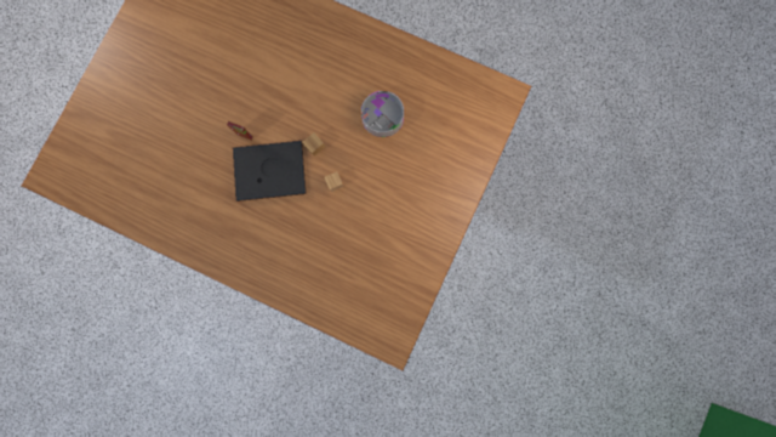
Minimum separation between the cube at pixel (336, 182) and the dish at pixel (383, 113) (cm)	10
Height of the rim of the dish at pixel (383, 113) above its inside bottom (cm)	3
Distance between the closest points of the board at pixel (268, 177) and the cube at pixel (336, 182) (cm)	4
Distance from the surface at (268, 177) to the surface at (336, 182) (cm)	13
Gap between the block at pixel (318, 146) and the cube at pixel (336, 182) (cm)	5
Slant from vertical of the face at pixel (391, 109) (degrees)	89
